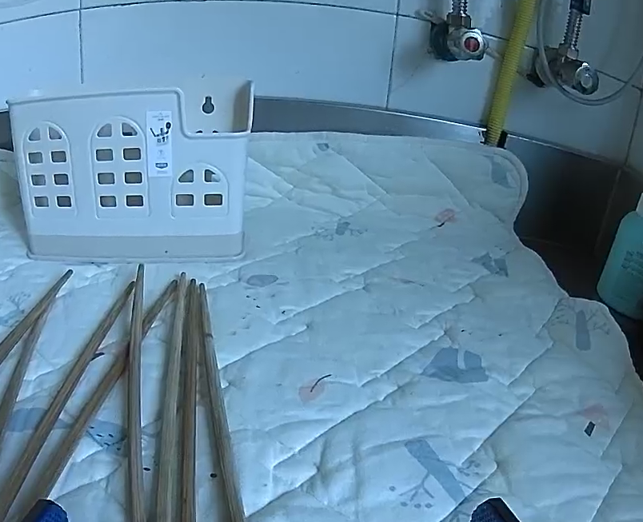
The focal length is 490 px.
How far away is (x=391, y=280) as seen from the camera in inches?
15.79

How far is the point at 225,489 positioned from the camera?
20.1 centimetres

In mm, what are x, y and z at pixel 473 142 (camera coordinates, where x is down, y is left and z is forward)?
(-136, -169, 522)

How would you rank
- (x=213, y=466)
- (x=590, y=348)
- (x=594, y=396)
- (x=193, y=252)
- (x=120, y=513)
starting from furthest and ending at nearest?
(x=193, y=252)
(x=590, y=348)
(x=594, y=396)
(x=213, y=466)
(x=120, y=513)

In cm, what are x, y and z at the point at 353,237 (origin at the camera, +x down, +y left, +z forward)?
(-2.2, -3.0, 47.0)

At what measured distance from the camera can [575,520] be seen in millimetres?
201

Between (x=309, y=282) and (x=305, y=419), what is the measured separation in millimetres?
148

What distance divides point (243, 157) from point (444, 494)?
27.6cm

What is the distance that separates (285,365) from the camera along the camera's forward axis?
0.943 ft

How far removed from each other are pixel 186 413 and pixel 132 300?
127 millimetres

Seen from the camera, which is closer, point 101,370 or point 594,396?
point 101,370

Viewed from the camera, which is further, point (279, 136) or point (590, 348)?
point (279, 136)

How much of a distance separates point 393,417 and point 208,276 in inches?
7.37

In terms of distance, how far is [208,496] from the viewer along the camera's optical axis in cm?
19.8

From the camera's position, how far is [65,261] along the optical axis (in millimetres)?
377

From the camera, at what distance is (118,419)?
233 mm

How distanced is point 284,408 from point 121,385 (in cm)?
9.4

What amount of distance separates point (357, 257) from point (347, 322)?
0.11m

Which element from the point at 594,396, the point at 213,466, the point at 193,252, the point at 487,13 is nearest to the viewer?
the point at 213,466

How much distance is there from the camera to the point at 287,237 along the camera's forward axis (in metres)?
0.46

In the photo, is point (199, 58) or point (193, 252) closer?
point (193, 252)

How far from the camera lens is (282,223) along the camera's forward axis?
1.589ft

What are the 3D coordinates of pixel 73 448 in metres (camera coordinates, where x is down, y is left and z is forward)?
(0.089, 0.122, 0.206)
